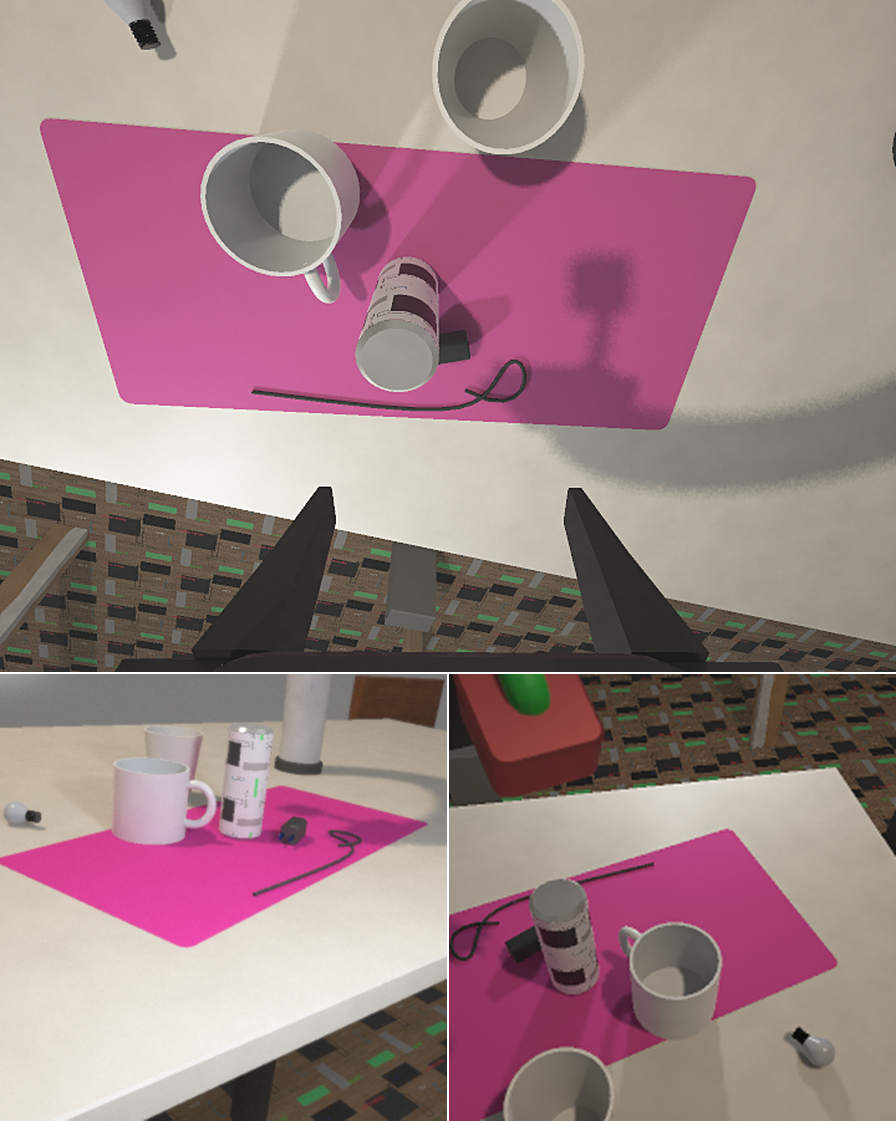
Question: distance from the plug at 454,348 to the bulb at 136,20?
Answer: The distance is about 0.319m.

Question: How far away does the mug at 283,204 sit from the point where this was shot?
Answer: The camera is 0.369m from the mug at 283,204.

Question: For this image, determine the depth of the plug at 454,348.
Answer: Somewhere near 0.408m.

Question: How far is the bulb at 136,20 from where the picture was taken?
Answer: 0.298m from the camera.

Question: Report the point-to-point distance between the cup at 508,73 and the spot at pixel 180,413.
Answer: ~0.434m

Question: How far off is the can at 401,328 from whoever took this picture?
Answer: That's 0.278m.

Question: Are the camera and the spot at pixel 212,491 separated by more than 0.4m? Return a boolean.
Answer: true

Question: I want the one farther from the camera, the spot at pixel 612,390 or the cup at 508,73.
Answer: The spot at pixel 612,390 is deeper.

